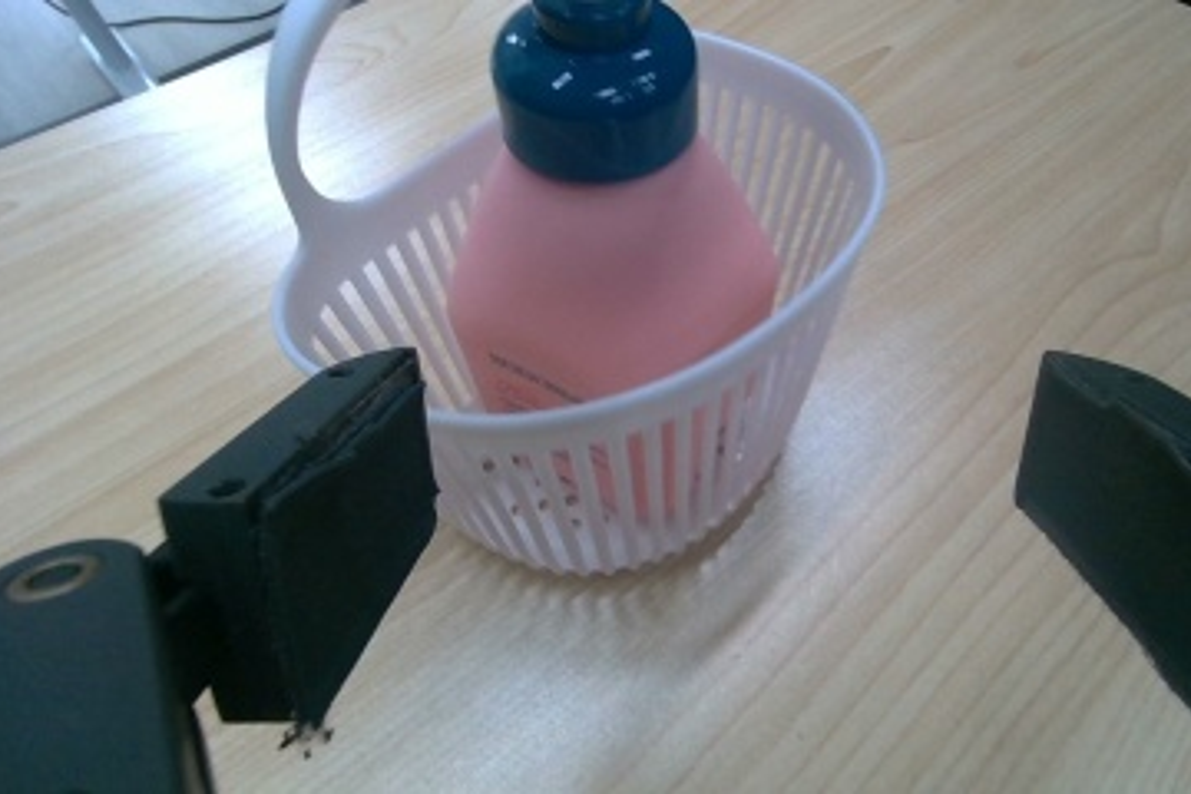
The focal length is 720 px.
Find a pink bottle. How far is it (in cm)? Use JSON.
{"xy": [617, 276], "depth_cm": 14.4}
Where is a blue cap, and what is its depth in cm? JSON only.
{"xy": [590, 57], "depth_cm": 12.2}
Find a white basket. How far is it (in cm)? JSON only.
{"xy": [368, 276], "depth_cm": 17.4}
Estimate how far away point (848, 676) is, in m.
0.195
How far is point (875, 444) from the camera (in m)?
0.235
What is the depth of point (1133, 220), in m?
0.294
